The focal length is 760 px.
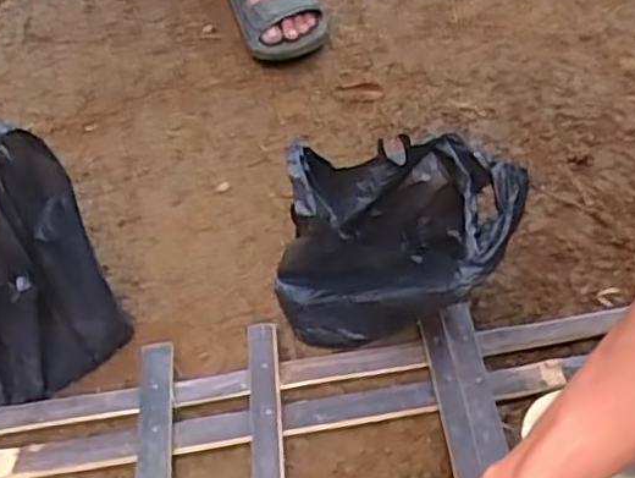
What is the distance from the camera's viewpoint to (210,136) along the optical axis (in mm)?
966

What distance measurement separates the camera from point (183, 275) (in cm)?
81.8

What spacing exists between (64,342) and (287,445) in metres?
0.231

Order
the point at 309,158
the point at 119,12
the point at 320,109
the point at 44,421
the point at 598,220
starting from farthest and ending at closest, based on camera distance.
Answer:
the point at 119,12, the point at 320,109, the point at 598,220, the point at 44,421, the point at 309,158

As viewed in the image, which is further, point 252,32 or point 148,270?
point 252,32

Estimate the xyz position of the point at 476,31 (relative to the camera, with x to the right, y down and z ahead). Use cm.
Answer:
(22.8, -29.7, 106.7)

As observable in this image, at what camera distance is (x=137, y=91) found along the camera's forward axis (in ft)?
3.396

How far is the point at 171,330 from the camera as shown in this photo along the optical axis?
0.774 meters

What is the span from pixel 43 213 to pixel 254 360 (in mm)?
223

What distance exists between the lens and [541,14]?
3.552 ft

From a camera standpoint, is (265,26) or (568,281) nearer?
(568,281)

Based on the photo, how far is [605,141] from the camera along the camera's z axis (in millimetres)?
899

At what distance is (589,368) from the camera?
1.455ft

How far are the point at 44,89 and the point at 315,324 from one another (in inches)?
22.37

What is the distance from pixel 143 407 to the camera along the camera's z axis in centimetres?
68.3

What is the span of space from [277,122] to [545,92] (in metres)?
0.348

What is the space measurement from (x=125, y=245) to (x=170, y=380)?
21.0 centimetres

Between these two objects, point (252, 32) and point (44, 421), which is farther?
point (252, 32)

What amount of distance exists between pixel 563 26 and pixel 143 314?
27.69 inches

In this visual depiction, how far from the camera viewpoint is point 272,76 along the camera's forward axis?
3.378 feet

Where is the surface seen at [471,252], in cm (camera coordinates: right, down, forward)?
(12.7, 1.1, 61.7)

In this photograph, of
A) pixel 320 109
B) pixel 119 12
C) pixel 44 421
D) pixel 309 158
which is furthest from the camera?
pixel 119 12

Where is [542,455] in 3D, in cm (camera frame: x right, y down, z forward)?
(13.4, 12.8, 44.5)
